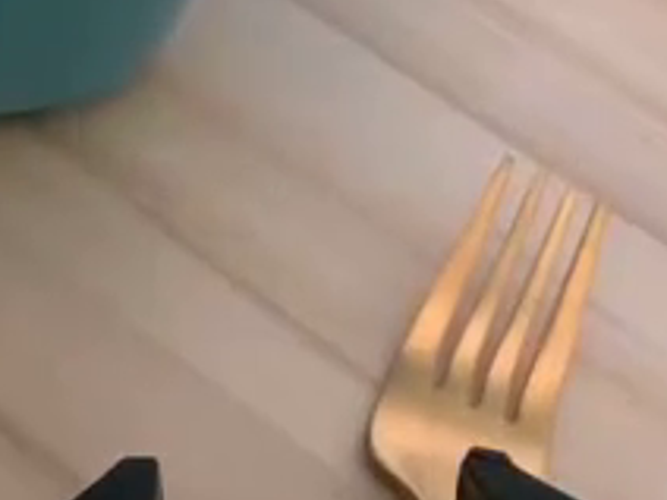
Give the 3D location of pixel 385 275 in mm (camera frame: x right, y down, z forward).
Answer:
(8, 4, 159)

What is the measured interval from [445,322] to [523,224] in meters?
0.027

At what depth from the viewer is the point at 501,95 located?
191 mm

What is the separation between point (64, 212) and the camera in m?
0.151

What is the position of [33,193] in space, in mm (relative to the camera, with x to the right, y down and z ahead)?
(-46, -9, 152)

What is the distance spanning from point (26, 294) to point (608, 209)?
9.8 centimetres

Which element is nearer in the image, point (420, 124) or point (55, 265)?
point (55, 265)

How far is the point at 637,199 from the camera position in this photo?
18.2cm

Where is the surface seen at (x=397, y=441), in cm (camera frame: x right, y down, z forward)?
(0.8, 2.6, 13.8)

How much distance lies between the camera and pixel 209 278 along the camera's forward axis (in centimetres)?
15.0

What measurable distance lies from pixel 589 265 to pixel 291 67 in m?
0.061

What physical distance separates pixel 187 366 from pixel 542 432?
0.050 m

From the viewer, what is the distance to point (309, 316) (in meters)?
0.151

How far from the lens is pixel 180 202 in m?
0.157

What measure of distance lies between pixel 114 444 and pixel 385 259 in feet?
0.174

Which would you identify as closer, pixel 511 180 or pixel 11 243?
pixel 11 243

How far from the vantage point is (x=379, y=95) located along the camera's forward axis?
0.183 metres

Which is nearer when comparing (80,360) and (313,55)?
(80,360)

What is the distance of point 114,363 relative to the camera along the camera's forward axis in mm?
138

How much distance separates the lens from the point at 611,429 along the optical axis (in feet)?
0.498
